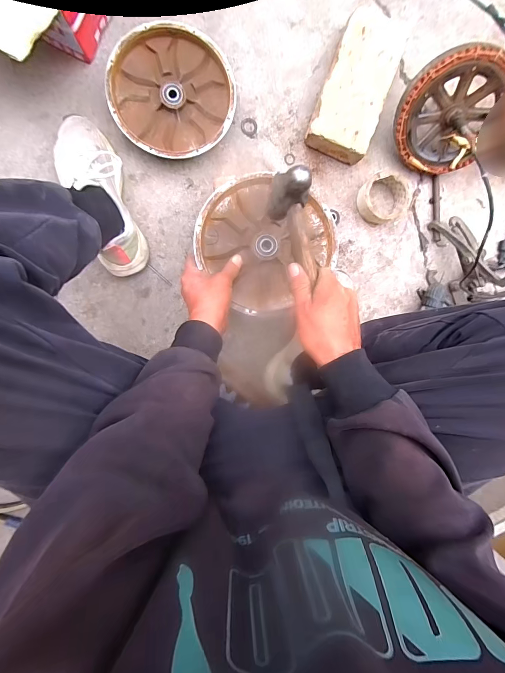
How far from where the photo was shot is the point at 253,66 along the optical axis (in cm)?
62.0

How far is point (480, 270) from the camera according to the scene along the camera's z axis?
0.639 meters

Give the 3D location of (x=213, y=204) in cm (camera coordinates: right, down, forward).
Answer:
(-5.9, -20.1, 50.1)

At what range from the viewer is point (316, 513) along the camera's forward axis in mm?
259

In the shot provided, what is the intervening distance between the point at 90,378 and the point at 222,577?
199 millimetres

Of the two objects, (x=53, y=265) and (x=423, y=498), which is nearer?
(x=423, y=498)

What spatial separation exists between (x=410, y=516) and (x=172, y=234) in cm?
57.5

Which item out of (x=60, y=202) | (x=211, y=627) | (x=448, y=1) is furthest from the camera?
(x=448, y=1)

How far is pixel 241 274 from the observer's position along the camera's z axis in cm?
51.8

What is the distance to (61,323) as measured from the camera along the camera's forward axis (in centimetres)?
31.5

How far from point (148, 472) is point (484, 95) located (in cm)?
75.5

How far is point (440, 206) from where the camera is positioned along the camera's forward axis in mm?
686

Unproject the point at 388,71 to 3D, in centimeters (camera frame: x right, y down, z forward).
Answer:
(24.7, -48.1, 59.9)

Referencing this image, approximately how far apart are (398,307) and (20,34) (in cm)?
76.9

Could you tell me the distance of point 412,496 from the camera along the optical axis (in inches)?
12.02

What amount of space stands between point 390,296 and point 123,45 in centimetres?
66.6

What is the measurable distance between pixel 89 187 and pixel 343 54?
501 millimetres

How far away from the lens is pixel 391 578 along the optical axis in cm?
21.8

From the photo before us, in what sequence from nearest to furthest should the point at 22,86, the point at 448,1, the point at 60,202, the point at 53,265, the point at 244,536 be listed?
the point at 244,536 < the point at 53,265 < the point at 60,202 < the point at 22,86 < the point at 448,1

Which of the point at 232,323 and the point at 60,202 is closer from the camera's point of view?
the point at 60,202

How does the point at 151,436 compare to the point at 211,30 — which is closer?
the point at 151,436

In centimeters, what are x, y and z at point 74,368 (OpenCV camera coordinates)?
(-16.0, 2.8, 29.6)

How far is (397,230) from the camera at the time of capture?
0.685 metres
